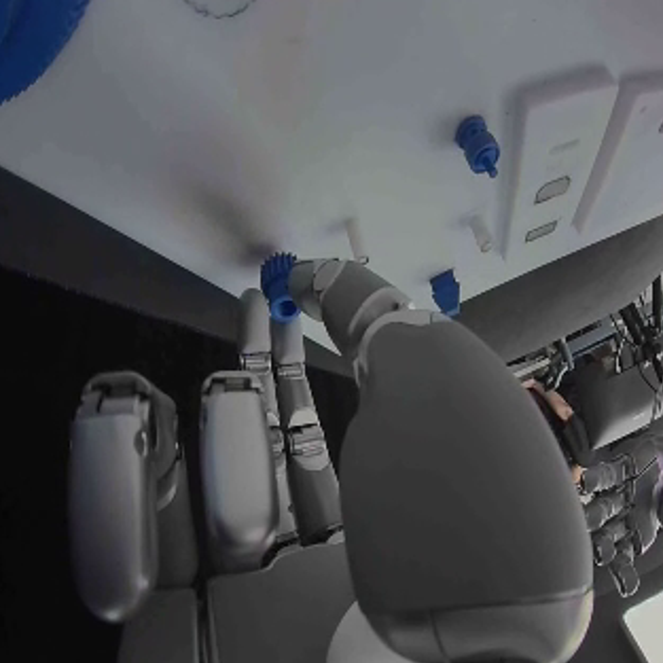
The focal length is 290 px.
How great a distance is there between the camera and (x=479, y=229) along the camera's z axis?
0.488 ft

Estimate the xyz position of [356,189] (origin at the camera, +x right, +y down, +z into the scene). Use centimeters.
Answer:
(1.1, -5.1, 12.3)

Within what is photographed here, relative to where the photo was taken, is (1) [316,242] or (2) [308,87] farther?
(1) [316,242]

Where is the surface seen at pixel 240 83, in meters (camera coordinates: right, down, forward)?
(-0.029, -0.062, 0.075)

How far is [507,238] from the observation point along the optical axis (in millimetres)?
162

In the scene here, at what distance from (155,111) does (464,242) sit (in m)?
0.172

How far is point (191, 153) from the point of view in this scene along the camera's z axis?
8.9 centimetres

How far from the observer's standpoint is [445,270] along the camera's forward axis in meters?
0.194

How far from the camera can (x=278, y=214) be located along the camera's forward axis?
124 millimetres

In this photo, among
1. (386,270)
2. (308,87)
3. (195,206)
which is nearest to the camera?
(308,87)

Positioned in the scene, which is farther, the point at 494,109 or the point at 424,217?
the point at 424,217

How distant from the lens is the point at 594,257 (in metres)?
0.228

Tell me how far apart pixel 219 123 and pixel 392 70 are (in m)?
0.059

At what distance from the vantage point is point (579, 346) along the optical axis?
1039 millimetres

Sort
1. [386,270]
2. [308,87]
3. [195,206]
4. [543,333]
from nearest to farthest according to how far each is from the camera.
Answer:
[308,87] → [195,206] → [386,270] → [543,333]

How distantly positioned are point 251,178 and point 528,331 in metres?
0.467

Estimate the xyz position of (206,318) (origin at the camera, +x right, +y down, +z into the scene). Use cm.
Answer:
(-8.0, -0.8, 17.5)

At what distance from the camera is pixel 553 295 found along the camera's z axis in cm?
29.7

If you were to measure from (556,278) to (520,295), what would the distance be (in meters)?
0.046

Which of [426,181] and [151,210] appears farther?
[426,181]

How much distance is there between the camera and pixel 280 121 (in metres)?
0.090

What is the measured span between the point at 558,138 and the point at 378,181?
0.288ft

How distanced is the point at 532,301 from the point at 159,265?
379 millimetres
